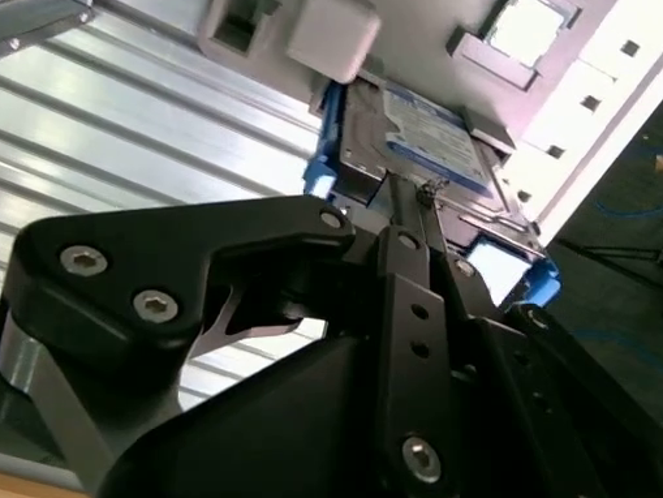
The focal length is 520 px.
Question: How far does the camera sit from the disk at (421, 141)? Use millimetres.
Answer: 257

Question: How far does the camera sit from the surface at (442, 132)? Use millimetres.
Answer: 287

Question: How far does the camera sit from the surface at (601, 137)? Use millimetres.
Answer: 347

Question: How far does the camera sit from the surface at (637, 333)? Use millimetres.
Answer: 1483

Question: How far does the camera sit from the surface at (545, 423)? Use millimetres.
Answer: 77

Question: How far does the camera sit from the surface at (555, 283)? Use millimetres.
Answer: 216

